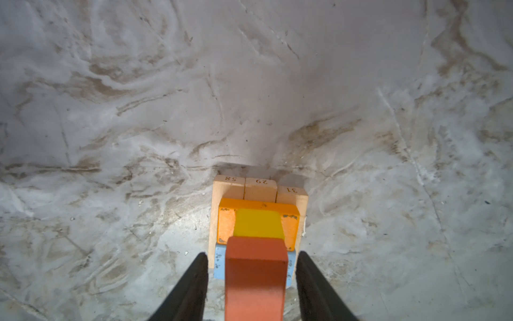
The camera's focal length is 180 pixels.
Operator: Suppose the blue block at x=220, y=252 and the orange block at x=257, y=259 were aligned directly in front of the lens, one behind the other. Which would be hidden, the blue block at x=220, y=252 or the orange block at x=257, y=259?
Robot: The blue block
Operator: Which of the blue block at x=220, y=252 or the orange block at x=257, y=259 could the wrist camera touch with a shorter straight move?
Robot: The orange block
